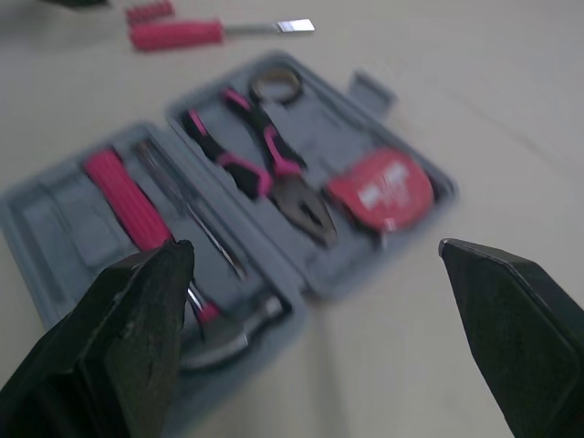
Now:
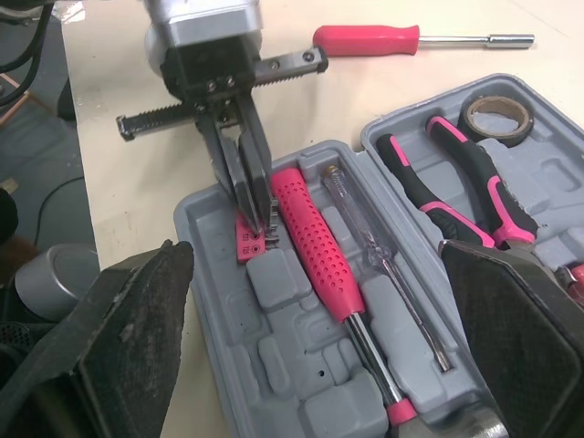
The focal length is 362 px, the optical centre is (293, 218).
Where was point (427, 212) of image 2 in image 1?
[222, 165]
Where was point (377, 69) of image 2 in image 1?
[184, 59]
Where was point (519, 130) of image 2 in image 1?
[293, 93]
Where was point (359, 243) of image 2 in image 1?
[171, 200]
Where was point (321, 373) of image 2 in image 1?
hidden
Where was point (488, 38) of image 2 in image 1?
[271, 24]
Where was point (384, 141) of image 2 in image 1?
[185, 116]
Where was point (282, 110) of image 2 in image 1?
[100, 105]
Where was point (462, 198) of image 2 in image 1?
[252, 151]
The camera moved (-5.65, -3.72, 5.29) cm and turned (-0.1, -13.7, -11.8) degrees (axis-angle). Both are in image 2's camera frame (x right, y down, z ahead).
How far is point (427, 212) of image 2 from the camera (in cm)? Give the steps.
In image 1: (222, 165)
Lens distortion: small
Corrected for the turn = (222, 165) rotated by (0.1, 13.7, 11.8) degrees = (321, 161)
Parallax in x = 321 − 427 = -106 px
Pixels from centre = 321 − 293 = 28 px
Depth = (focal length × move right − pixels from centre × move ahead) ÷ parallax = (362 × (-5.65) − 28 × 5.29) ÷ (-106) = (-2045.3 − 148.12) ÷ (-106) = -2193.42 ÷ (-106) = 20.7 cm
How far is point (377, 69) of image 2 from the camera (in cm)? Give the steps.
In image 1: (184, 59)
Lens distortion: small
Corrected for the turn = (184, 59) rotated by (0.1, 13.7, 11.8) degrees = (306, 54)
Parallax in x = 306 − 377 = -71 px
Pixels from centre = 306 − 293 = 13 px
Depth = (focal length × move right − pixels from centre × move ahead) ÷ parallax = (362 × (-5.65) − 13 × 5.29) ÷ (-71) = (-2045.3 − 68.77) ÷ (-71) = -2114.07 ÷ (-71) = 29.8 cm
